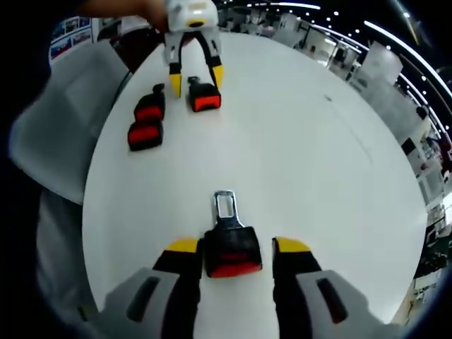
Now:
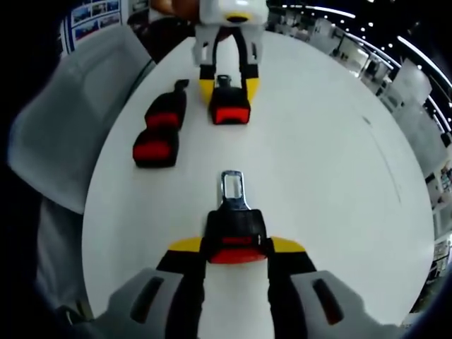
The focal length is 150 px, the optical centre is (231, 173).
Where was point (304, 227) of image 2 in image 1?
[274, 179]
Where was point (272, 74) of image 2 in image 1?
[236, 70]
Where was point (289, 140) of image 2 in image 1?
[253, 117]
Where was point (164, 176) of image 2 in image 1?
[154, 155]
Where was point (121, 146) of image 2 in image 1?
[113, 140]
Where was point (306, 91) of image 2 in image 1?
[267, 80]
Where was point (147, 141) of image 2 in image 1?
[139, 127]
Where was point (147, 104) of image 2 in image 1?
[133, 104]
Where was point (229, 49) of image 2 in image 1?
[197, 52]
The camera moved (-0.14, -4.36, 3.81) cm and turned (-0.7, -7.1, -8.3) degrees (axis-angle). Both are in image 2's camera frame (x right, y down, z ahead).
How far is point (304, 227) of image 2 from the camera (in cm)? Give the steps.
Same point in image 1: (274, 179)
Lens distortion: too large to triangulate
Depth by eye ≈ 13.9 cm
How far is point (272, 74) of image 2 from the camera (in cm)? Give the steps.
Same point in image 1: (236, 70)
Lens distortion: too large to triangulate
Depth by eye ≈ 30.6 cm
